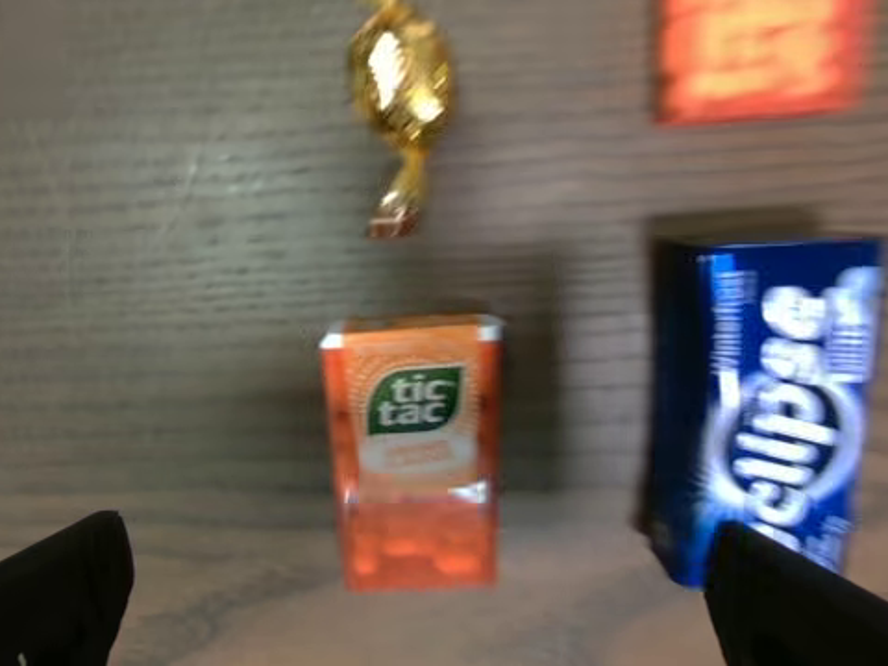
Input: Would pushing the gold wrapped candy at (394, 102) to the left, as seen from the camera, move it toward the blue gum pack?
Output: No
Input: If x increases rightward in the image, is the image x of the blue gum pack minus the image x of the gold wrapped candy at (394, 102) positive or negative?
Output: Positive
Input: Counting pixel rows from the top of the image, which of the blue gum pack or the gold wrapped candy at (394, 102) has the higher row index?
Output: The blue gum pack
